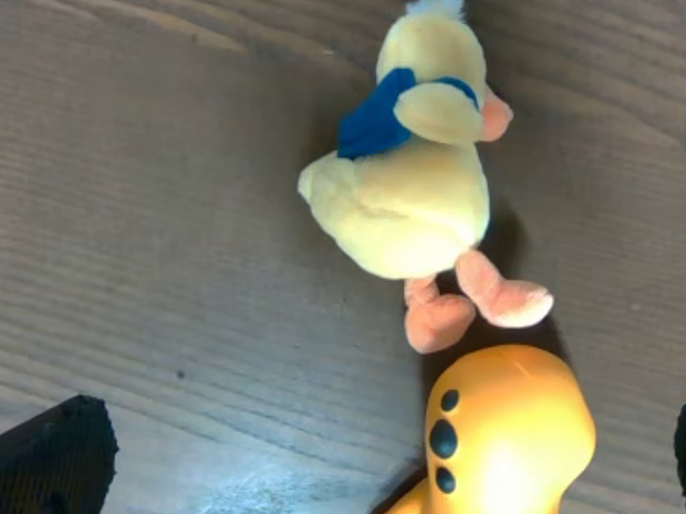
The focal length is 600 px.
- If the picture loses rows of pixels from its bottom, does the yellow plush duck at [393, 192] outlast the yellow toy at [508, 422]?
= yes
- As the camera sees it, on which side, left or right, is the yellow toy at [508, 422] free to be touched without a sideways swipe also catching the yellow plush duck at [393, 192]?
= right
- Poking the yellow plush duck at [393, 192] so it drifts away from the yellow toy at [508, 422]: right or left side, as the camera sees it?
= right
